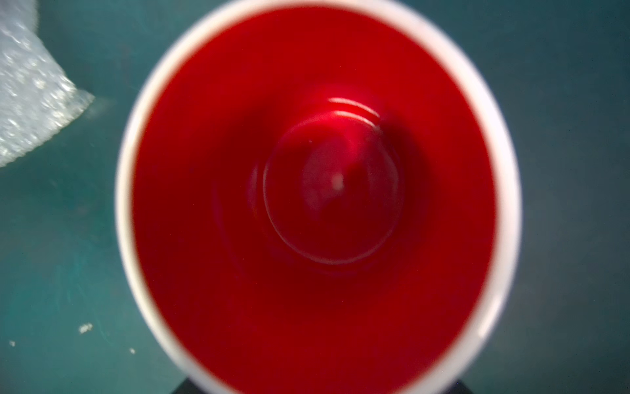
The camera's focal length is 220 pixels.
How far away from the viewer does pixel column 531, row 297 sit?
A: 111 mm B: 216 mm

A: 111 mm

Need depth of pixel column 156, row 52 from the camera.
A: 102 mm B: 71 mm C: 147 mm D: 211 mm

C: 147 mm

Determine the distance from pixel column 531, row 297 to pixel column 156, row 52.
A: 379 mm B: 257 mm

B: 257 mm

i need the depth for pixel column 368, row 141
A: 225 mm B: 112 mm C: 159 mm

B: 112 mm

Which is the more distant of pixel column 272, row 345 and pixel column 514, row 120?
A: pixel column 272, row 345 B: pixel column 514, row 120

B: pixel column 514, row 120

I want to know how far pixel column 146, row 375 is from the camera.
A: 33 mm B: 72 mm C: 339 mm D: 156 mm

D: 156 mm

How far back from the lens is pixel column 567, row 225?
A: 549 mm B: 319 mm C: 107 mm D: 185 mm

C: 107 mm

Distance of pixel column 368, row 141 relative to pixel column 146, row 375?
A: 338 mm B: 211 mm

B: 211 mm

